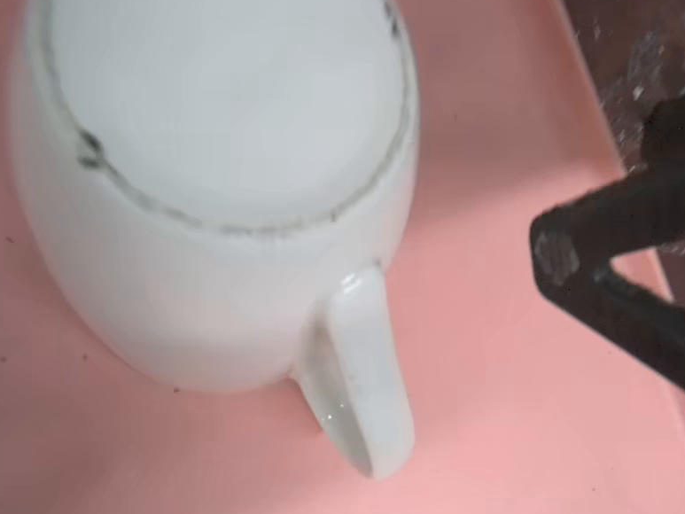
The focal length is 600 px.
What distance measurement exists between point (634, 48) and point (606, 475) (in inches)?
6.54

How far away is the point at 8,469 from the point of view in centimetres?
16.5

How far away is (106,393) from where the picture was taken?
0.570ft

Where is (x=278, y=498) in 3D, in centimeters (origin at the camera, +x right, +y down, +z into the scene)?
(-1.8, 6.8, 17.6)

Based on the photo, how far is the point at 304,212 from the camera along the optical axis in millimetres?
90

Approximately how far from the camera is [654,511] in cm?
20.0

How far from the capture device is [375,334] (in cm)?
11.2

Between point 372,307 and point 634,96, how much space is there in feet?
0.632

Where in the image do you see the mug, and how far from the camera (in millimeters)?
(213,139), 89 millimeters

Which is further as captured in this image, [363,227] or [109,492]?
[109,492]

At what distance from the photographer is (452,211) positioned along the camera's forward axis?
0.210 m

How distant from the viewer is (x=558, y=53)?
0.751 ft

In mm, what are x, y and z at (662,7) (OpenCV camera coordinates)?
(140, -100, 259)

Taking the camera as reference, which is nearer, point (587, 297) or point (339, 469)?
point (587, 297)

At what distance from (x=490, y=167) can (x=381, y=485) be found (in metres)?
0.111

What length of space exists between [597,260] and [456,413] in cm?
10.7

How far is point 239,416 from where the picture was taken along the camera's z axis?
179 mm
